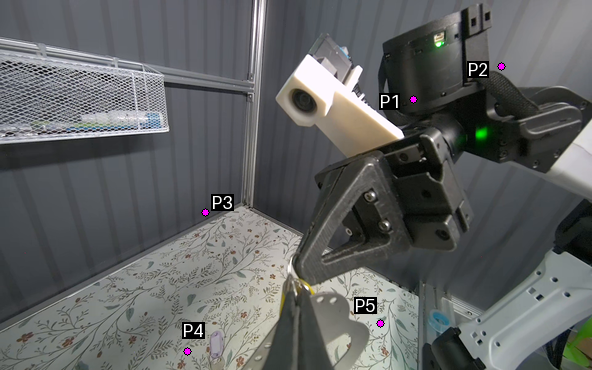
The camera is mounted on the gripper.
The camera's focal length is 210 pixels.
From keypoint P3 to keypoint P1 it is 78.2 cm.
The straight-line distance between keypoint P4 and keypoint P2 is 86.4 cm.
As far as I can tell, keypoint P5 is 52.2 cm from the camera.
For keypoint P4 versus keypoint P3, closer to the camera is keypoint P4.
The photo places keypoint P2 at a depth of 45.6 cm.
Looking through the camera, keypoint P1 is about 17.7 cm away.
